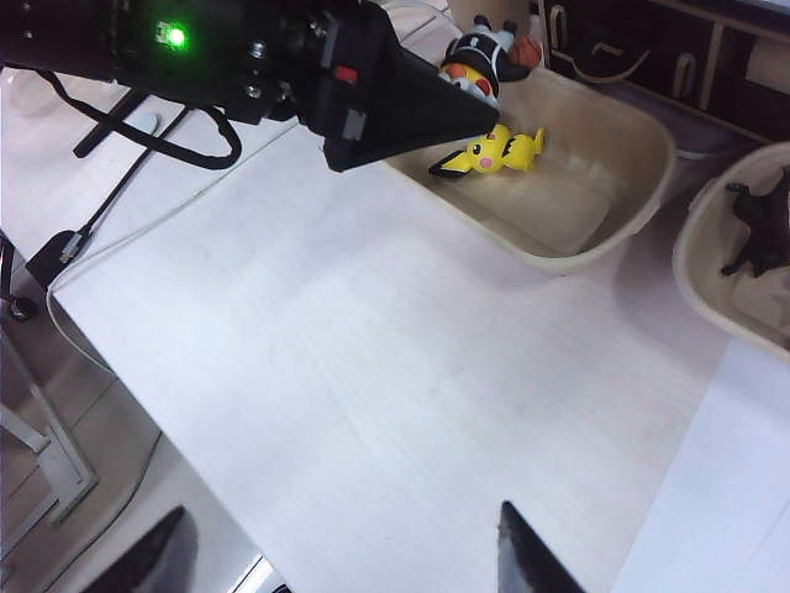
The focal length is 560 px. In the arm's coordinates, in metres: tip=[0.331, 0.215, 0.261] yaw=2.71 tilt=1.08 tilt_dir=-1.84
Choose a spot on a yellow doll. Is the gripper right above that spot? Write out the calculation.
Yellow doll: pixel (495, 153)
Spot straight below the gripper: (519, 581)
Gap right in the picture ≈ 0.009 m, ignoring height (the point only appears left of the landing spot because of the viewpoint)
Gap up in the picture ≈ 0.250 m
Picture right, in the arm's axes = (cos(yaw), sin(yaw)) = (cos(2.71), sin(2.71)) = (-0.908, 0.418)
Picture up, in the arm's axes = (-sin(yaw), cos(yaw)) = (-0.418, -0.908)
Move = gap right × picture right + gap up × picture up = 0.009 × (-0.908, 0.418) + 0.250 × (-0.418, -0.908) = (-0.113, -0.223) m
New position = tip + move = (0.331, 0.215) + (-0.113, -0.223) = (0.218, -0.008) m
Length of the move = √((-0.113)² + (-0.223)²) = 0.250 m
Lined up (within 0.02 m)? 0.250 ≥ 0.02, so no
